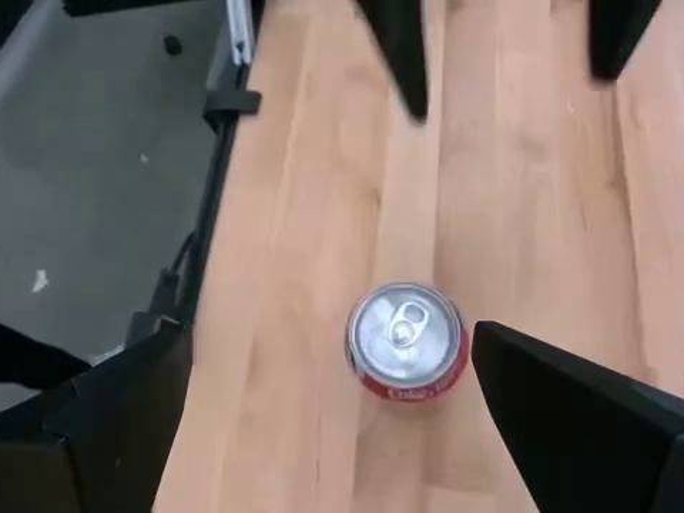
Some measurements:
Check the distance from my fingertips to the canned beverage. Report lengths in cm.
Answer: 13.0 cm
